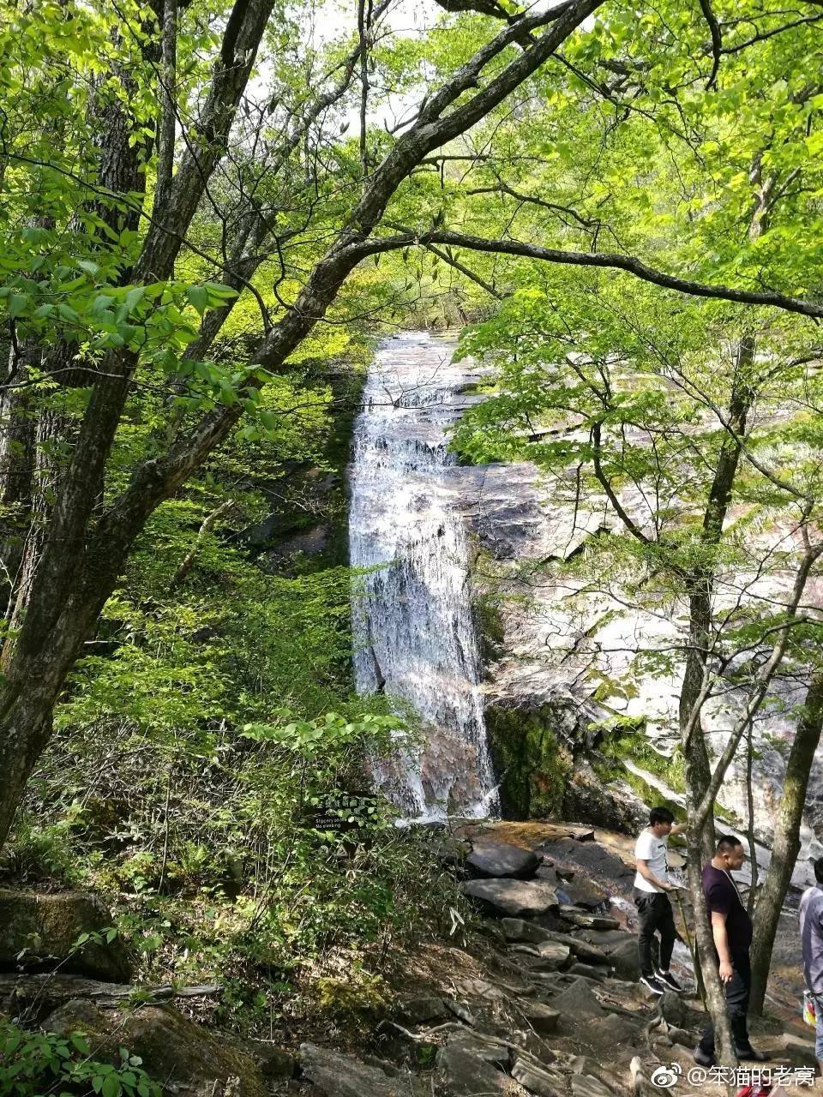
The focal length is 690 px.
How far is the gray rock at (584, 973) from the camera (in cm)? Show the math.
Edges: (568, 969), (606, 976)
True size ≈ 38.1 cm
Apparent size = sqrt((606 - 568)^2 + (976 - 969)^2) = 39 px
Depth = focal length * true size / apparent size = 690 * 38.1 / 39 = 674.1 cm
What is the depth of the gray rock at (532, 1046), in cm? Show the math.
Edges: (517, 1030), (549, 1065)
True size ≈ 32.7 cm
Apparent size = sqrt((549 - 517)^2 + (1065 - 1030)^2) = 47 px
Depth = focal length * true size / apparent size = 690 * 32.7 / 47 = 480.1 cm
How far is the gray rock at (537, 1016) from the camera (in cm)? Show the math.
Edges: (522, 1013), (559, 1013)
True size ≈ 28.9 cm
Apparent size = 559 - 522 = 37 px
Depth = focal length * true size / apparent size = 690 * 28.9 / 37 = 538.9 cm
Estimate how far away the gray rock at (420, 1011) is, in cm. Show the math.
Edges: (396, 1016), (449, 1010)
True size ≈ 35.0 cm
Apparent size = sqrt((449 - 396)^2 + (1016 - 1010)^2) = 53 px
Depth = focal length * true size / apparent size = 690 * 35.0 / 53 = 455.7 cm
